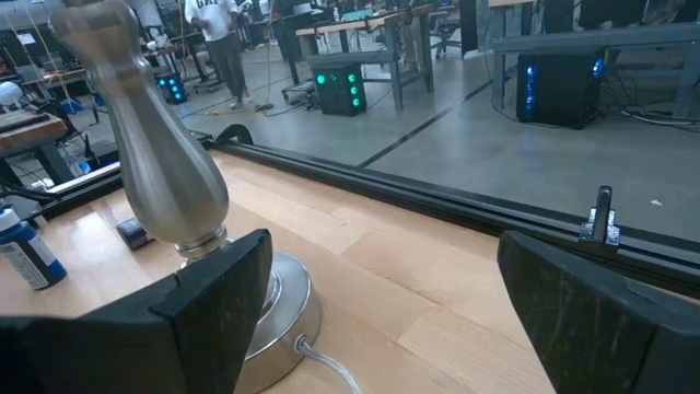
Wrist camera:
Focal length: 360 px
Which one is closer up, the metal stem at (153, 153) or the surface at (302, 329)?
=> The metal stem at (153, 153) is nearer.
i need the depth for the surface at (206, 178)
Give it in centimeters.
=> About 22.4 cm.
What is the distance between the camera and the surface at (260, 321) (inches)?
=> 9.9 in.
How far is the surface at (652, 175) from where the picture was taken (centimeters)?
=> Depth: 155.7 cm.
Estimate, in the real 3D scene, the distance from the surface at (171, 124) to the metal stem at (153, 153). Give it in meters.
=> The distance is about 0.021 m.
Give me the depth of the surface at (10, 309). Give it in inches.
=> Roughly 15.0 in from the viewpoint.
